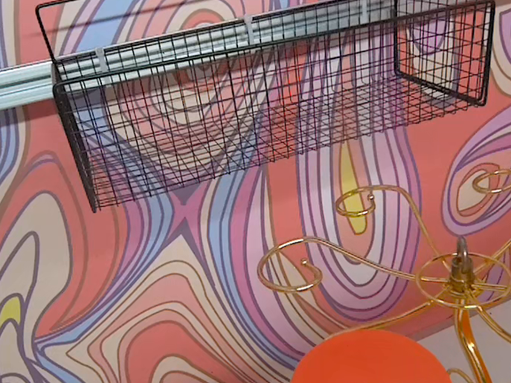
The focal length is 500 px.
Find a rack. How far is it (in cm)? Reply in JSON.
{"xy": [205, 101], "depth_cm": 56.3}
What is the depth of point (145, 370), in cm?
65.2
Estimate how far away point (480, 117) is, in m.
0.713
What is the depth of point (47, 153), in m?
0.522
